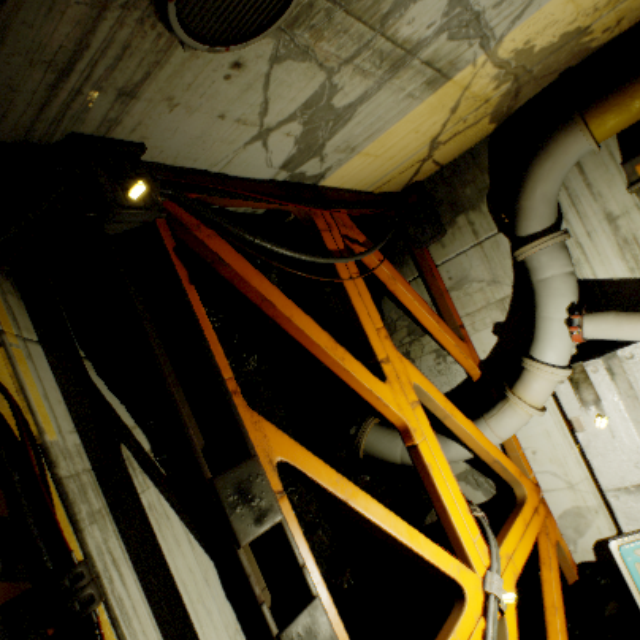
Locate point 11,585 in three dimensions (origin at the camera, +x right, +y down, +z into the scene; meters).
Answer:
(-1.37, 1.18, 2.14)

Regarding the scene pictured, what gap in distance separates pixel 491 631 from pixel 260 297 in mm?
3756

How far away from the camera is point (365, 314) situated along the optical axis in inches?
213

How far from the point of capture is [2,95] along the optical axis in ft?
9.11

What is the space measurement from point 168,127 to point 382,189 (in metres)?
3.82

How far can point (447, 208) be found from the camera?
23.8ft

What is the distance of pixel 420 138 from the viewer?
5.89 meters

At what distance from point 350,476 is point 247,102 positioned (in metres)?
5.07

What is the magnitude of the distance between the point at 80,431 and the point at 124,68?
2.13 metres

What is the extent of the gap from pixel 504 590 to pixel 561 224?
435 cm

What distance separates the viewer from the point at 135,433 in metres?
4.23

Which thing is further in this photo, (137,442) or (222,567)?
(137,442)

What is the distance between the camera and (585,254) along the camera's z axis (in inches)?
250

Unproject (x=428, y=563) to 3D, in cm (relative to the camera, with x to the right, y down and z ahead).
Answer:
(100, 225, 450)

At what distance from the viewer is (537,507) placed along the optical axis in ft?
21.8

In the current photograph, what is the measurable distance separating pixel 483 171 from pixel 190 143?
436 cm

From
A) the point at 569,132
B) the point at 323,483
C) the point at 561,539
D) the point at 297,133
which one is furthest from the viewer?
the point at 561,539

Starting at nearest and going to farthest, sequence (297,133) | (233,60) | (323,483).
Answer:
(233,60) < (323,483) < (297,133)

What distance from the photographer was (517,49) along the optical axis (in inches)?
194

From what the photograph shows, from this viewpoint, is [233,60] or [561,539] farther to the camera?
[561,539]

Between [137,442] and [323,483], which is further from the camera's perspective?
[137,442]

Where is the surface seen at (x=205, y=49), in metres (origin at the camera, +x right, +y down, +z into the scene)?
(-0.65, -1.52, 3.00)

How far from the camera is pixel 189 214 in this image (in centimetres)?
407
